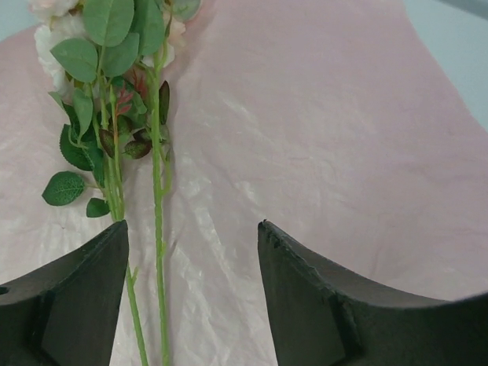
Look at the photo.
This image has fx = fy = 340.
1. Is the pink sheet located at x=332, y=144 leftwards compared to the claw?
No.
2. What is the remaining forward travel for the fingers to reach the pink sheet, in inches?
5.6
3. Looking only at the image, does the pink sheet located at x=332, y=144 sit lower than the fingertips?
No.
